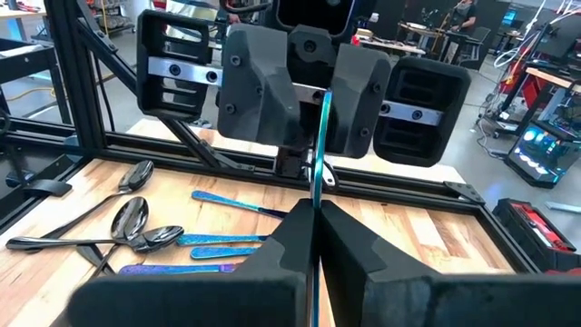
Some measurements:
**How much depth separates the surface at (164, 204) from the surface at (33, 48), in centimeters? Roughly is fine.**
98

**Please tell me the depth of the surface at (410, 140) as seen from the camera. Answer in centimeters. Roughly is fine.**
18

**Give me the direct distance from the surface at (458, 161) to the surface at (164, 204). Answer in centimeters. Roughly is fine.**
322

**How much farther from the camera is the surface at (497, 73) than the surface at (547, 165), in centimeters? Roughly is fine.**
249

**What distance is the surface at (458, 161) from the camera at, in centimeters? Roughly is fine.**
303

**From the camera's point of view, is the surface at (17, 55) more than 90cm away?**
Yes.

